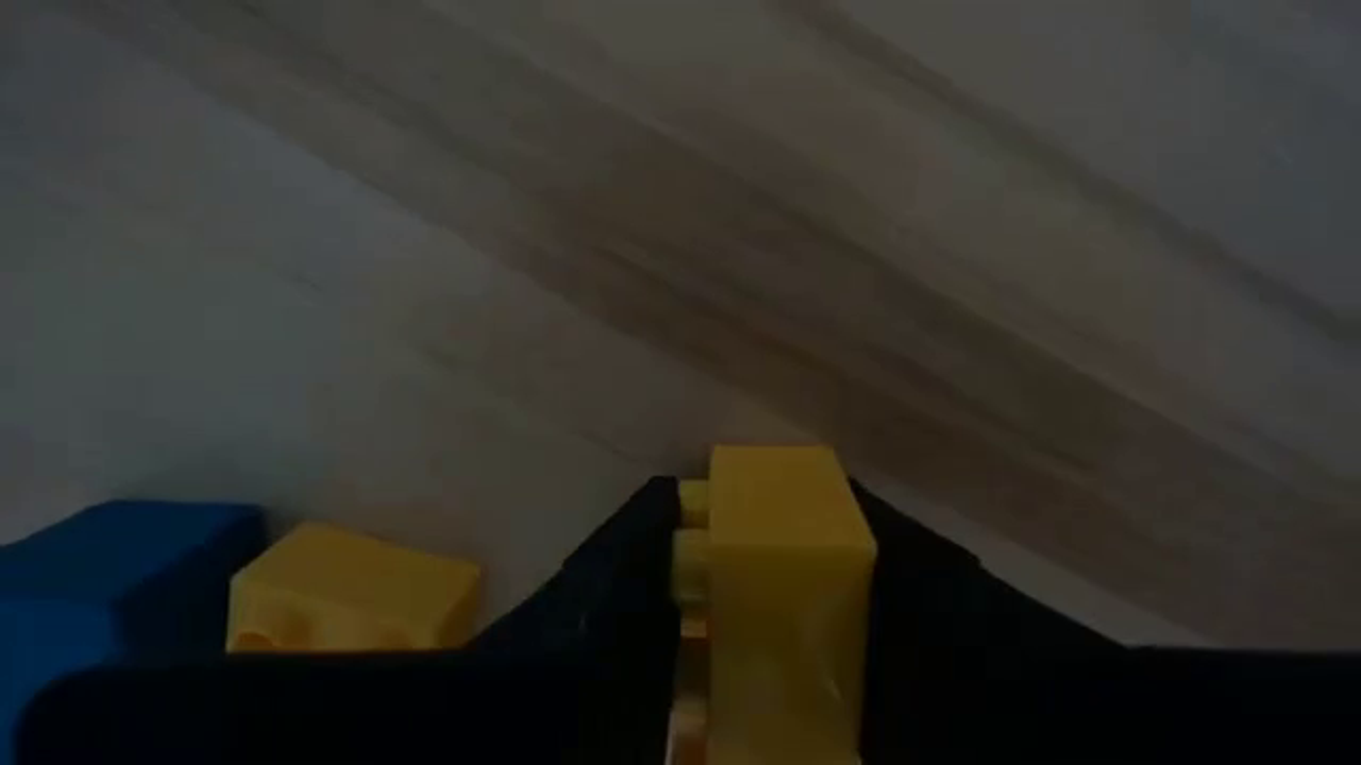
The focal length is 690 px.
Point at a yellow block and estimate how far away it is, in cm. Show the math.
Position in the image: (785, 585)
Opposite edges: (709, 605), (868, 605)
Apparent size = 868 - 709 = 159 px
True size ≈ 1.8 cm
Depth = focal length · true size / apparent size = 690 · 1.8 / 159 = 7.8 cm
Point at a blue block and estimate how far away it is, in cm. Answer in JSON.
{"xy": [107, 585], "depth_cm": 9.2}
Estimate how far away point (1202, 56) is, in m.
0.087
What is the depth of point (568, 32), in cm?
9.3
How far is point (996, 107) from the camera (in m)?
0.091
